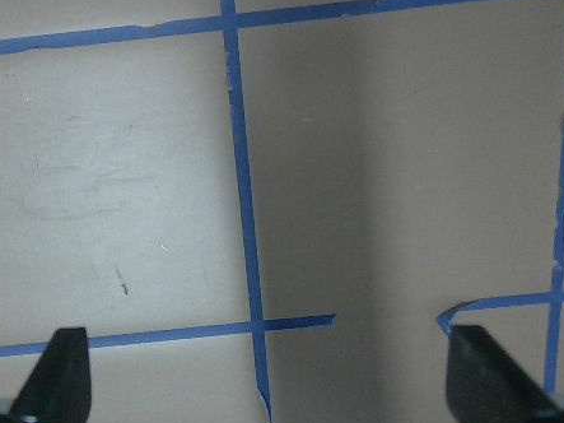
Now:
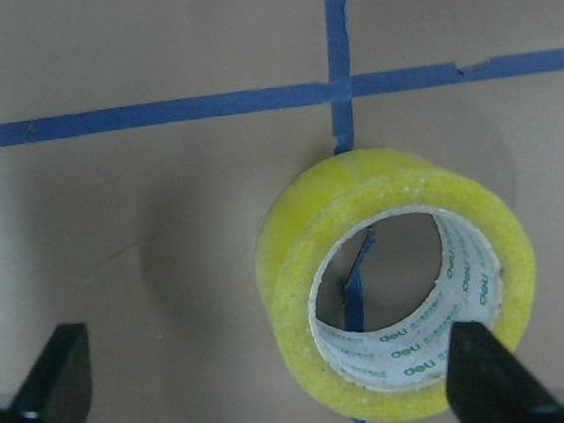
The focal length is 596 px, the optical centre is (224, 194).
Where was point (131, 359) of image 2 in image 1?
[414, 168]
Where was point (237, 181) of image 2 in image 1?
[502, 45]
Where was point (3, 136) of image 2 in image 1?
[356, 9]
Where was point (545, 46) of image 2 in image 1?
out of view
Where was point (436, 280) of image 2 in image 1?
out of view
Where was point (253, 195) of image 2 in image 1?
[511, 55]
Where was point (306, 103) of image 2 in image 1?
out of view
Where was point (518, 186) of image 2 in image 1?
out of view
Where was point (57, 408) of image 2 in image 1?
on the gripper
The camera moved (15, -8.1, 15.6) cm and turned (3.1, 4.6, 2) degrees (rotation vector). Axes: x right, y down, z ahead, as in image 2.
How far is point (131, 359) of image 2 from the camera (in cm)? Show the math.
Match in image 1: (414, 168)
Lens distortion: small
Without the rotation = (414, 168) rotated by (-3.1, -4.6, -2) degrees = (362, 195)
Disparity in x = 362 - 131 = 231 px
Pixels from centre = 362 - 224 = 138 px
Depth = (focal length × move right - pixels from centre × move ahead) / disparity = (596 × 15 - 138 × 15.6) / 231 = (8940 - 2152.8) / 231 = 6787.2 / 231 = 29.4 cm
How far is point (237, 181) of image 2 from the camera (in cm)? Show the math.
Match in image 1: (502, 45)
Lens distortion: small
Without the rotation = (502, 45) rotated by (-3.1, -4.6, -2) degrees = (438, 75)
Disparity in x = 438 - 237 = 201 px
Pixels from centre = 438 - 224 = 214 px
Depth = (focal length × move right - pixels from centre × move ahead) / disparity = (596 × 15 - 214 × 15.6) / 201 = (8940 - 3338.4) / 201 = 5601.6 / 201 = 27.9 cm
